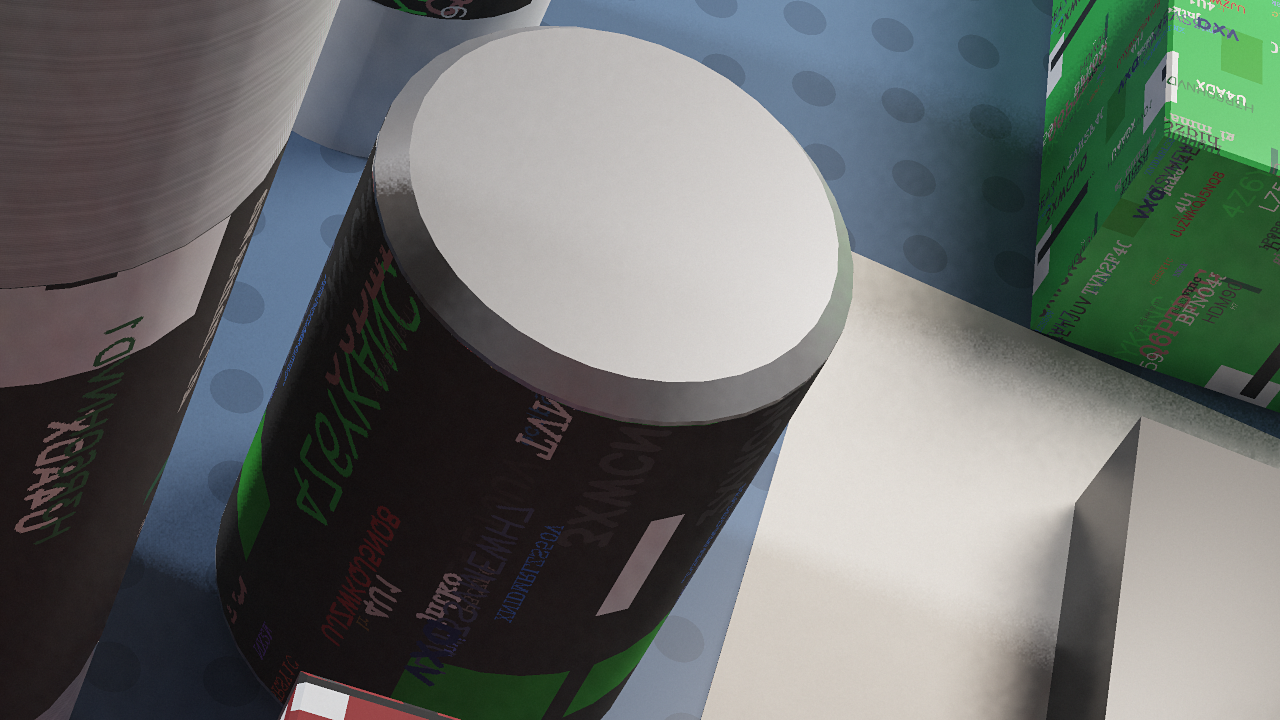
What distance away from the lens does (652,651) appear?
55.7 centimetres

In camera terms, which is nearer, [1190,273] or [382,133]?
[382,133]

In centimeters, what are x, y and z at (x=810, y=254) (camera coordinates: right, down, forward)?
(2.5, -1.6, 47.1)

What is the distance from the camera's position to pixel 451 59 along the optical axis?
47.3 centimetres

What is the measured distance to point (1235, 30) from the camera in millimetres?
613

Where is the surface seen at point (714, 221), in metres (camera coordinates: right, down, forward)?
(0.011, -0.020, 0.469)

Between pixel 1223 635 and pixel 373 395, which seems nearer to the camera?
pixel 373 395

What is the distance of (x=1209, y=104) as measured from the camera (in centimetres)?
59.8

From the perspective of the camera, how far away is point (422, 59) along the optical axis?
0.584 metres

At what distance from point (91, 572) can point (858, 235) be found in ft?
0.782

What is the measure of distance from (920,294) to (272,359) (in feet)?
0.447

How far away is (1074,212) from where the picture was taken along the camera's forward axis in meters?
0.630

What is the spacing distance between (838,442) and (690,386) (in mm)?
155

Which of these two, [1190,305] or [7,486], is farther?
[1190,305]

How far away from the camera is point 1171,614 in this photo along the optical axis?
1.845ft

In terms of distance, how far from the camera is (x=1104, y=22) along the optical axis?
65.2 centimetres

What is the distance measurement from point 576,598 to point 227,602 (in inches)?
2.82
